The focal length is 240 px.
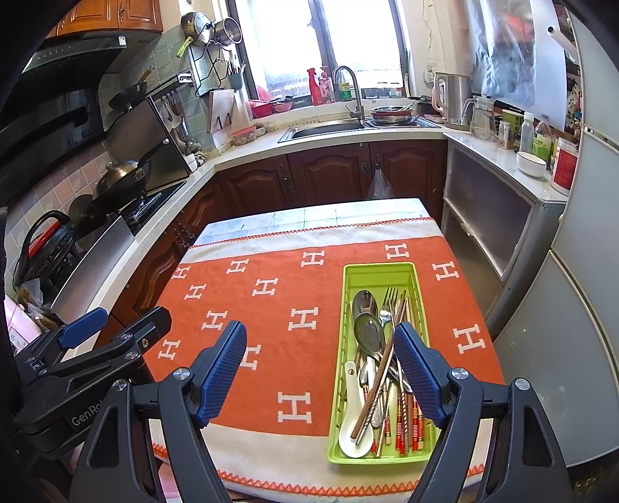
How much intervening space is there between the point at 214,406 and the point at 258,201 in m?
1.140

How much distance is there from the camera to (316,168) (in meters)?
1.014

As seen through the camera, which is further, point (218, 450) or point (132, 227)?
point (132, 227)

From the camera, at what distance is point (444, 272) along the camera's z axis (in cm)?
40.7

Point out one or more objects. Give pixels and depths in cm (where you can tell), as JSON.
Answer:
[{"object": "fridge", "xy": [560, 329]}, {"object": "white ceramic spoon", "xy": [350, 425], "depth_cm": 23.7}, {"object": "fork", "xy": [389, 305], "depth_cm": 36.7}, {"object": "lime-green utensil tray", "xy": [348, 277], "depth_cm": 40.5}, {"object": "orange towel", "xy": [270, 321], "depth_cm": 39.5}]

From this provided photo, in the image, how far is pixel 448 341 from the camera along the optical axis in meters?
0.307

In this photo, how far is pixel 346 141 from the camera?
3.023 feet

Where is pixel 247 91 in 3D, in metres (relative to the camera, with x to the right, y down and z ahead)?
(-0.496, -1.169, 1.229)

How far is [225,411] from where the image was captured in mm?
278

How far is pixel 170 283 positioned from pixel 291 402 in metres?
0.443

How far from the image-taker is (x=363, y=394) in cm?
27.0

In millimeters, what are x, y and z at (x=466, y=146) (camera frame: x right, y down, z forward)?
(546, -446, 682)

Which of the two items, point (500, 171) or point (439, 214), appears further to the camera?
point (439, 214)

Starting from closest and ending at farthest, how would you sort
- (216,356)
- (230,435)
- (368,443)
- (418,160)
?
(216,356) → (368,443) → (230,435) → (418,160)

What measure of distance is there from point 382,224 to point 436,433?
0.460 metres

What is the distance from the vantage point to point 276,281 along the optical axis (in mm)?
468

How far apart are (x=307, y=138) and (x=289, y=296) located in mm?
824

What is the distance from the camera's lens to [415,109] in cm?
110.6
